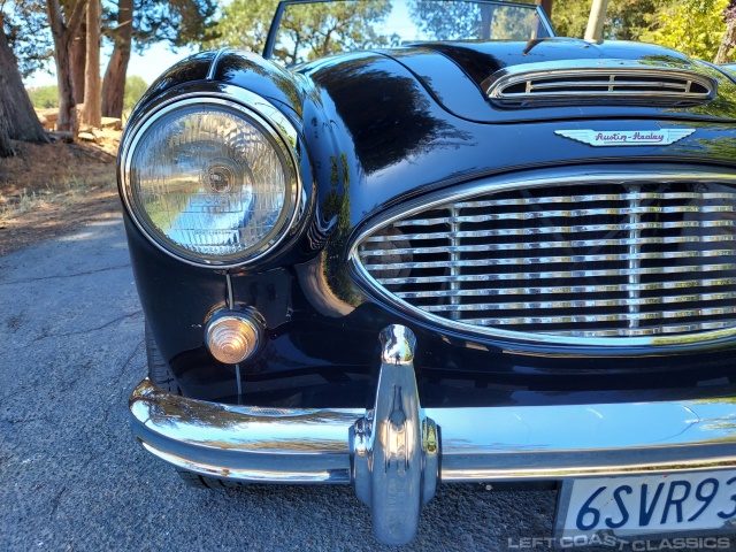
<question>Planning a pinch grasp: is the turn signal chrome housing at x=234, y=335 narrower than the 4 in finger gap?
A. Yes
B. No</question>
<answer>A</answer>
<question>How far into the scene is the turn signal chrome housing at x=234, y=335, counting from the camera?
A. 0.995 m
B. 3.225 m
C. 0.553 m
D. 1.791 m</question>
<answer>A</answer>
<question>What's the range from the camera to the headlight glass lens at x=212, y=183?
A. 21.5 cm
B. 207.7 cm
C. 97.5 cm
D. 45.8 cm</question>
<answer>C</answer>
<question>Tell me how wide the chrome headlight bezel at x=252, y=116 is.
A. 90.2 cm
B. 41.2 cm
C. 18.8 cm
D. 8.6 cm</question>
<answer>C</answer>
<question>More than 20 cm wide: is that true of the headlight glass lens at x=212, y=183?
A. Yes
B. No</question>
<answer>B</answer>
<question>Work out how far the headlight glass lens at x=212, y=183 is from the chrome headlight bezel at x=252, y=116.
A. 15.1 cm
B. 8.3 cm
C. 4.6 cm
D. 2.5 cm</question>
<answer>B</answer>
